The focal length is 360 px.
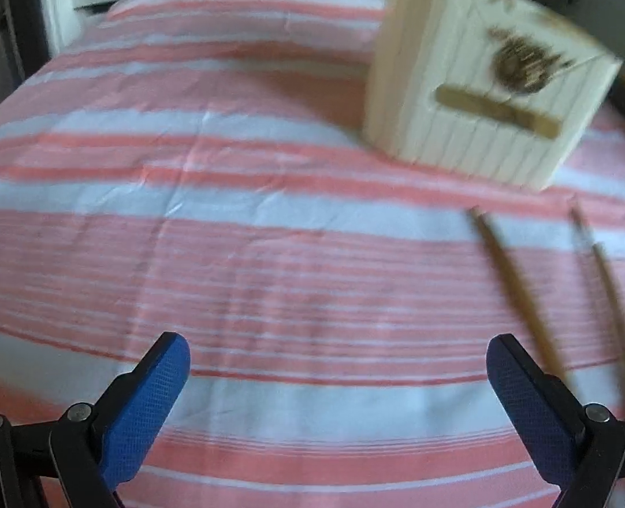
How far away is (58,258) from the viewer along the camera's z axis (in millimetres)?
165

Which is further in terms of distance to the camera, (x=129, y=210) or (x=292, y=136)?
(x=292, y=136)

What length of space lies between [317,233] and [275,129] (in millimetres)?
99

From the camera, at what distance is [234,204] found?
0.653 feet

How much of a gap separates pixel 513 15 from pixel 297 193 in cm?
16.5

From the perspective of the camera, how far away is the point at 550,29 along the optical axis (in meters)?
0.138

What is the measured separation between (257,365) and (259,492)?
5.5cm

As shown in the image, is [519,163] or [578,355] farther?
[519,163]

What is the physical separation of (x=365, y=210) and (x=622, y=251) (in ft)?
0.730

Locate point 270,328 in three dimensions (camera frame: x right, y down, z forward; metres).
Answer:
(-0.019, 0.034, 0.158)

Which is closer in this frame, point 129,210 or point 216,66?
point 129,210

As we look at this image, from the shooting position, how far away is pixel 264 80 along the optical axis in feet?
0.954

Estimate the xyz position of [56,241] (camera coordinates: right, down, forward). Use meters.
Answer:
(-0.151, -0.005, 0.171)

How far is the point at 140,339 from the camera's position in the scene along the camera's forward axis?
0.147 meters

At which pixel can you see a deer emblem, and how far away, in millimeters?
(524,66), 160 millimeters

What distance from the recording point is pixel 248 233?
18.8cm

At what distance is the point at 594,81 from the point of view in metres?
0.153

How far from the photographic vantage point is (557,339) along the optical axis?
6.38 inches
